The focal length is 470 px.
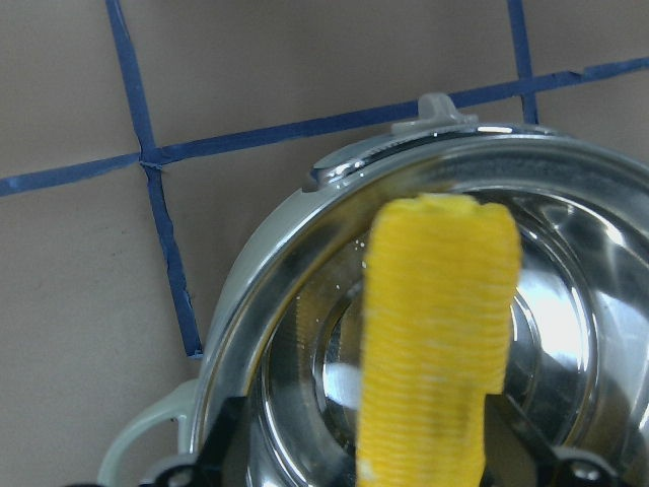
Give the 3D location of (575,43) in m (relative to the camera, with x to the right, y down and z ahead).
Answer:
(0.161, -0.131, 0.304)

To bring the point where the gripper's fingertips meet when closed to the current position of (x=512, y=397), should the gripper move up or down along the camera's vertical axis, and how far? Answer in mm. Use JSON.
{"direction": "down", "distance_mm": 34}

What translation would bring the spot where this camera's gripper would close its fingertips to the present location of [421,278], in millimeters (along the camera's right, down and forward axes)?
(21, -46, 7)

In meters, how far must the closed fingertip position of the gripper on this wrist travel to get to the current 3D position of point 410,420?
0.03

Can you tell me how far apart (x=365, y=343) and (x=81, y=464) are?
0.738ft

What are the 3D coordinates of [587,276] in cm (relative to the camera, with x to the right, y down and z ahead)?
(13.5, 1.6, 24.4)

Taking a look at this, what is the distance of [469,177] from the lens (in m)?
0.17

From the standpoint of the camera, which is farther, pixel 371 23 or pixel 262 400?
pixel 371 23

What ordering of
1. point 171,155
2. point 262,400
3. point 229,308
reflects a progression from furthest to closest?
point 171,155 → point 262,400 → point 229,308

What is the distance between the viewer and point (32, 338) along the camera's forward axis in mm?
282

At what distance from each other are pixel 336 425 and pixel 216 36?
0.780 ft

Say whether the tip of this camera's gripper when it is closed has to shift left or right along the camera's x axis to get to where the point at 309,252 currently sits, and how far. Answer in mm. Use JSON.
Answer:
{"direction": "left", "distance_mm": 19}

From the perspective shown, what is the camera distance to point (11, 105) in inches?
10.55

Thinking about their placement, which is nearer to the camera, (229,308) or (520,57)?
(229,308)

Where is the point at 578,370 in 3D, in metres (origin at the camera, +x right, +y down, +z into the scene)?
(0.144, 0.072, 0.269)

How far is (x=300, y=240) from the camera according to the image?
6.49 inches

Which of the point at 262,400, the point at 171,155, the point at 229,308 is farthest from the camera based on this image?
the point at 171,155

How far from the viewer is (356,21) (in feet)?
0.94

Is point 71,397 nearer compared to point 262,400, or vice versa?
point 262,400

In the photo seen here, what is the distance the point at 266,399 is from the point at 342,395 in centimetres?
5.1

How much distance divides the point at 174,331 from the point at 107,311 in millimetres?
41

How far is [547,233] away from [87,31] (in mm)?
276

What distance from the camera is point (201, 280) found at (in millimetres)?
291

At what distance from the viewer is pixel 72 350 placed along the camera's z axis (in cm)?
28.6

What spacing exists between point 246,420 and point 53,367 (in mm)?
200

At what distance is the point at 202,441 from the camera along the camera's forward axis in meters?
0.17

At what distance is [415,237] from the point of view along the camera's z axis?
165 millimetres
